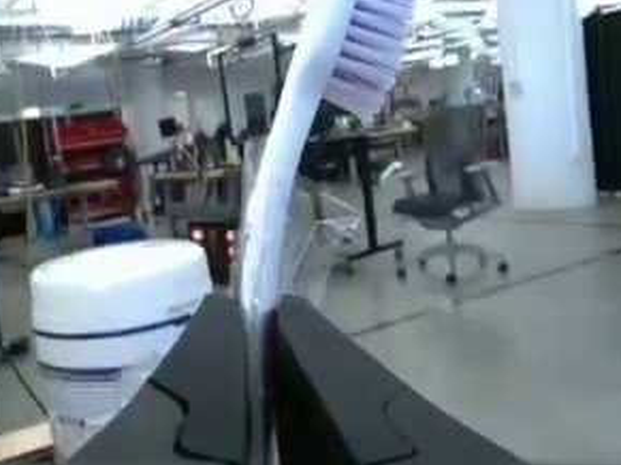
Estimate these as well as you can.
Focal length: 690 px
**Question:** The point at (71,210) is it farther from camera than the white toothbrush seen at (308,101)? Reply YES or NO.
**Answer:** YES

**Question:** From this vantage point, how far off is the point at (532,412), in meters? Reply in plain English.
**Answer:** Along the camera's viewing axis, the point at (532,412) is 2.716 m out.

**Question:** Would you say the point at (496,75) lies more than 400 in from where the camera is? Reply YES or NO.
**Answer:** NO

